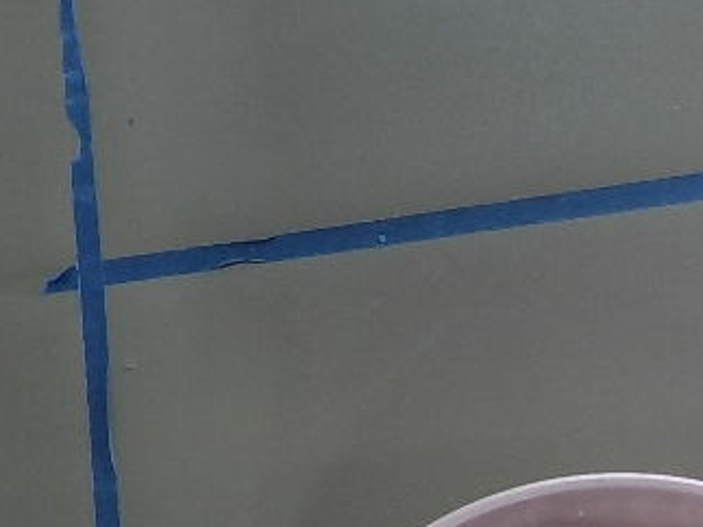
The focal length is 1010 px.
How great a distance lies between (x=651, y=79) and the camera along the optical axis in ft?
1.20

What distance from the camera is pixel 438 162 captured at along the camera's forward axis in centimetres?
37.8

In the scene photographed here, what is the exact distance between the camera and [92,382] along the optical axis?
392 millimetres

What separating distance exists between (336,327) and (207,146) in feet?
0.28

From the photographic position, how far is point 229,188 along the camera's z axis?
15.48 inches

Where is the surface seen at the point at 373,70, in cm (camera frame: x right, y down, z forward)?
(0.9, -7.3, 38.9)

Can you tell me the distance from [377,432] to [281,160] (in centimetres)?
11.0

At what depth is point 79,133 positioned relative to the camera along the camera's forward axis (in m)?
0.41

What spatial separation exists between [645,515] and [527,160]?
146 mm

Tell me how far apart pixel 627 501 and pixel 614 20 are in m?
0.19

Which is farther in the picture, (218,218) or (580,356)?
(218,218)

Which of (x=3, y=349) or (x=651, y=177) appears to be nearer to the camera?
(x=651, y=177)

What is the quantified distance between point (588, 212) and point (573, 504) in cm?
13.0

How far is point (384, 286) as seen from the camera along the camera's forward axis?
375 millimetres

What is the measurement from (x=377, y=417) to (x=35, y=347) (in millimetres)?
136

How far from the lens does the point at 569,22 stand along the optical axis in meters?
0.38

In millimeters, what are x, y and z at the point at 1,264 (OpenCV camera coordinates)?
(-136, 1, 408)

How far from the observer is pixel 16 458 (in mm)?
394

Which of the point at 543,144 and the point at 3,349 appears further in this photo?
the point at 3,349

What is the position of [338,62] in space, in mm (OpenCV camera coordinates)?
(-4, -76, 392)

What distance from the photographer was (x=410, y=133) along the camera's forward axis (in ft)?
1.25
